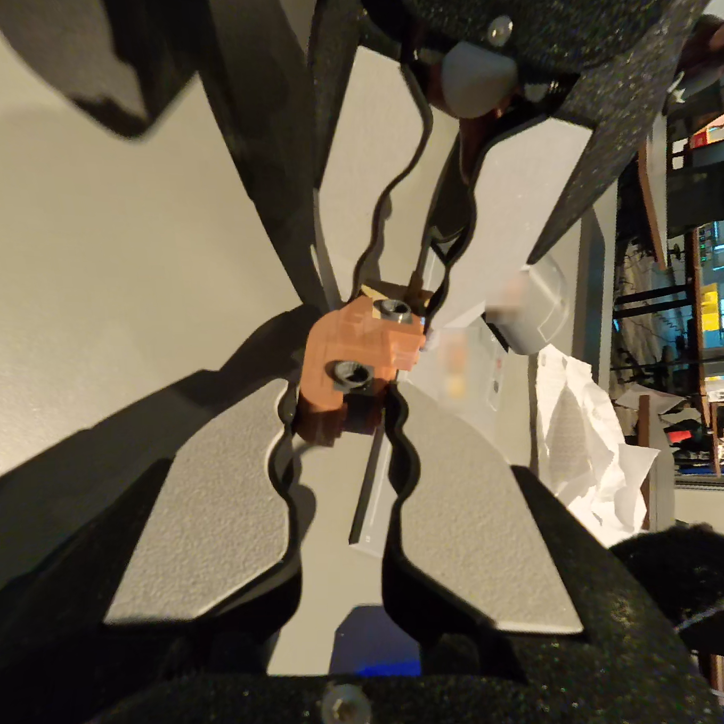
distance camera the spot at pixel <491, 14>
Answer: 123 mm
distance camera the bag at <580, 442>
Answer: 376 mm
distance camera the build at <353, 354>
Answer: 143 mm
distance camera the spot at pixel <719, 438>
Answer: 5069 mm
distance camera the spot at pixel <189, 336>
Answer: 147 mm
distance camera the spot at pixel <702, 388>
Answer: 3743 mm
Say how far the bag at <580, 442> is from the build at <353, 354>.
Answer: 311 mm
